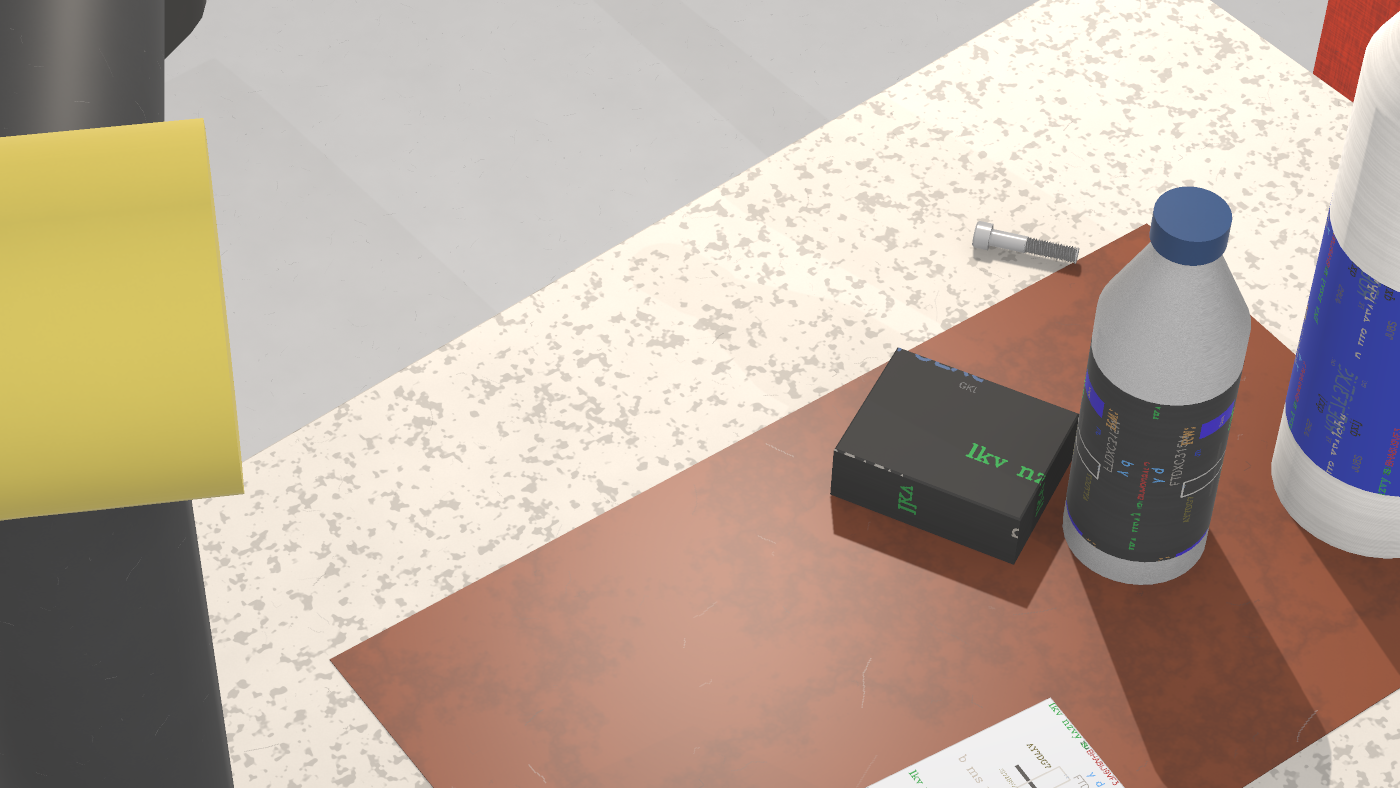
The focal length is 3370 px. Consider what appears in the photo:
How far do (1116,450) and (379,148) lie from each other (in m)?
1.220

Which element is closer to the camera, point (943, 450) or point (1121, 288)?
point (1121, 288)

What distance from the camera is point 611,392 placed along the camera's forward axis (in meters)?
1.469

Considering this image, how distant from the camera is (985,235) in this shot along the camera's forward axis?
4.996 ft

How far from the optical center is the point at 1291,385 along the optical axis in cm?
140.4

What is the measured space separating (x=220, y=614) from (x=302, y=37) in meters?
1.239

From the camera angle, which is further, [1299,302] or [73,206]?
[1299,302]

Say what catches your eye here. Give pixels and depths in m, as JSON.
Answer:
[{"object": "bottle", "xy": [1158, 398], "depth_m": 1.318}]

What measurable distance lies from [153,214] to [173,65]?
1827 mm

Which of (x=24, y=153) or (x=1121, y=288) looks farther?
(x=1121, y=288)

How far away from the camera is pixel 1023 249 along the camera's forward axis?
152.3cm

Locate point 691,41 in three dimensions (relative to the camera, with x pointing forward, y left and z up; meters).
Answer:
(2.569, 0.006, 0.269)

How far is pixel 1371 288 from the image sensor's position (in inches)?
51.66

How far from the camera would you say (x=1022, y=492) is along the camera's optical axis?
139.5cm

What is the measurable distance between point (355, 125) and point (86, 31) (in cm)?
168.4

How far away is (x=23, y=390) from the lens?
2.418 feet

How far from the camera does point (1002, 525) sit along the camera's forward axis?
1393 mm

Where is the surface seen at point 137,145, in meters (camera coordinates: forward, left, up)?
(0.760, 0.127, 0.056)
